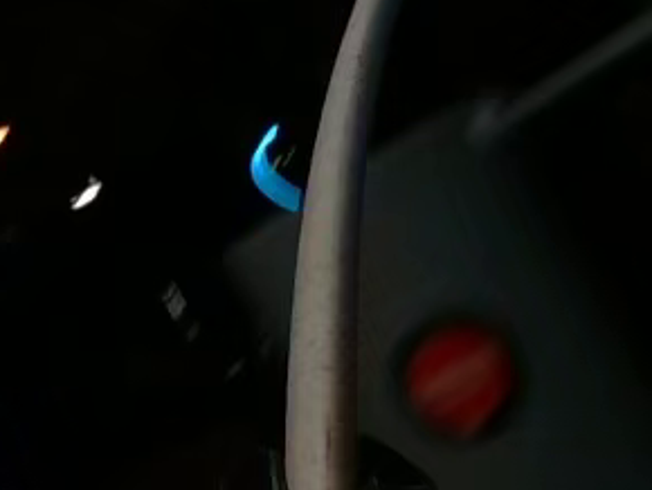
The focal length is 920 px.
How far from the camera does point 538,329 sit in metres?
0.333

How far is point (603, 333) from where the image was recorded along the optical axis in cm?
34.3

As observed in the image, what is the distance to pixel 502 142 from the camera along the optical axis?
340 mm

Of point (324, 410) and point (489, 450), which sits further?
point (489, 450)

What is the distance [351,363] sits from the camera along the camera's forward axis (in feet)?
0.328

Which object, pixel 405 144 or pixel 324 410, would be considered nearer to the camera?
pixel 324 410

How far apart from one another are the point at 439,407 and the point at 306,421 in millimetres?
248

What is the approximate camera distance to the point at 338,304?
0.104m

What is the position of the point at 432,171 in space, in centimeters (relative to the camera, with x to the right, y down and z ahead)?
(3.7, -2.5, 33.6)

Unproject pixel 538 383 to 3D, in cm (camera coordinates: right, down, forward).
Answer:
(7.5, 5.0, 33.1)

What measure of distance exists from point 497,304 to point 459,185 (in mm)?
44

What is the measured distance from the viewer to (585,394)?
1.099ft

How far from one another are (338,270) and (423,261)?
230 millimetres

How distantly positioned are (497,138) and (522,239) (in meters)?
0.037

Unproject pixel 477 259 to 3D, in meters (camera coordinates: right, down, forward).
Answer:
(0.053, 0.006, 0.333)

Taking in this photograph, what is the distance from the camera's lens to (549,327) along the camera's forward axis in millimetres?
334

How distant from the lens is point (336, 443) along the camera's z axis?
0.091 m

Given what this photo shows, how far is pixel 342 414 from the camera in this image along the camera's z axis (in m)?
0.095

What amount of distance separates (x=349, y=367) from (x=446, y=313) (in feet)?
0.775

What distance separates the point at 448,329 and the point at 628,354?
0.071 metres
